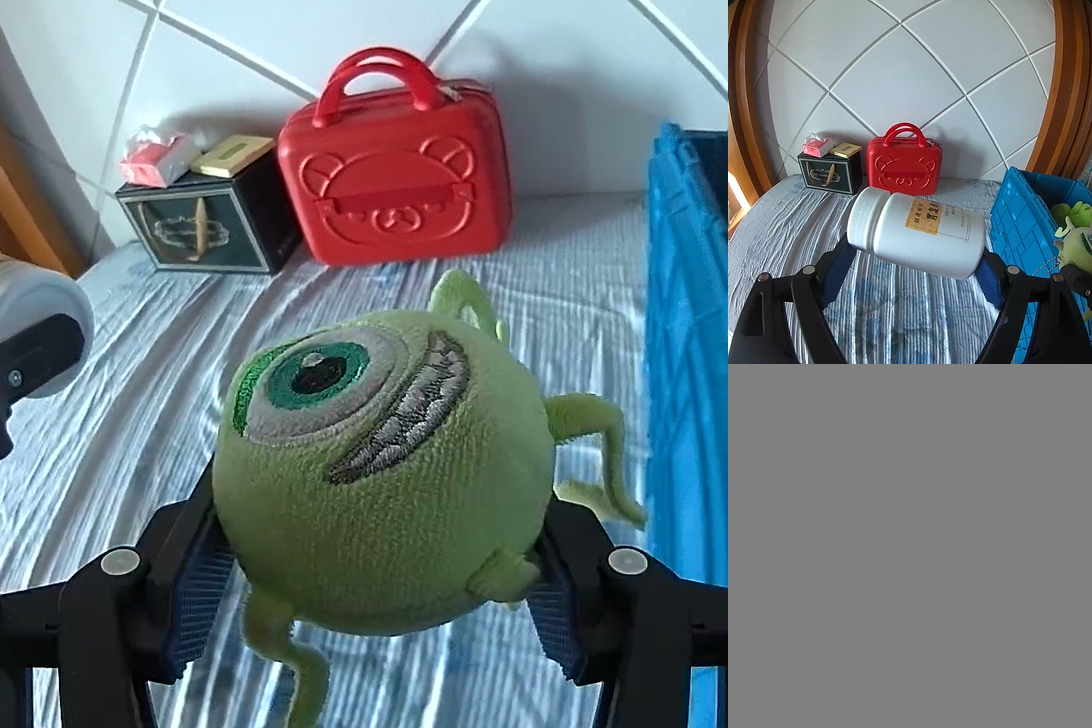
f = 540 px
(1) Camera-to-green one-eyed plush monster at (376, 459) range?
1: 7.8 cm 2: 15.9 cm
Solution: 1: 7.8 cm
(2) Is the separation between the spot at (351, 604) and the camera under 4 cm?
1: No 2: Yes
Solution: 1: No
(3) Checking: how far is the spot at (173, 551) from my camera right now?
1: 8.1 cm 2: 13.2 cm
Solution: 1: 8.1 cm
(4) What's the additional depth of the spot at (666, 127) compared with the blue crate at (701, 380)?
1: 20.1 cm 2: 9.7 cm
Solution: 2: 9.7 cm
